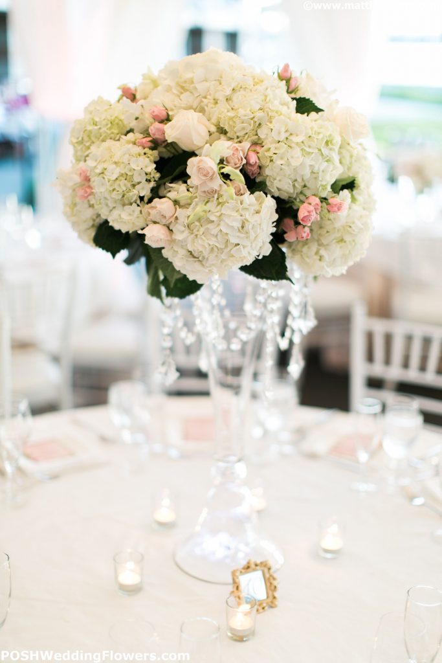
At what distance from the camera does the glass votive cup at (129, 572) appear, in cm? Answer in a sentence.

The glass votive cup at (129, 572) lies at roughly 186.3 cm from the camera.

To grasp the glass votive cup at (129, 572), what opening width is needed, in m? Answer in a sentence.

A gripper closing on the glass votive cup at (129, 572) needs an opening of about 0.044 m.

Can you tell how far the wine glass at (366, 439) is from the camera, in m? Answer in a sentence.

The depth of the wine glass at (366, 439) is 2.189 m.

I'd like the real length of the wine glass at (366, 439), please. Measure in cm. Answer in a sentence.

A ruler laid along the wine glass at (366, 439) would read about 18.2 cm.

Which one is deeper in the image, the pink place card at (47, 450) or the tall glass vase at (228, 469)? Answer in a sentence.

Looking at the tall glass vase at (228, 469) and the pink place card at (47, 450), the one further back is the pink place card.

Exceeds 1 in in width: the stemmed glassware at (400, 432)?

yes

